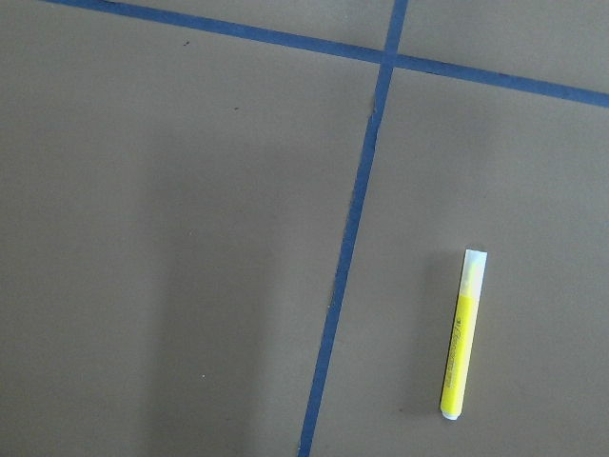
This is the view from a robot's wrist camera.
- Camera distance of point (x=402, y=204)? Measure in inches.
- Around 13.6in.
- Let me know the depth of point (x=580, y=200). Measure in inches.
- Around 13.4in.
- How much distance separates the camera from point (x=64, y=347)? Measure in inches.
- Around 14.4in.
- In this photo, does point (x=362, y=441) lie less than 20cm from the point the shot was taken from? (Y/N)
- N.
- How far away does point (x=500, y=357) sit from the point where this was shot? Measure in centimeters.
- Around 34.7cm.
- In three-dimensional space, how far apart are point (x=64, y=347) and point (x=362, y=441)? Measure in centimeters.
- Around 25.7cm.
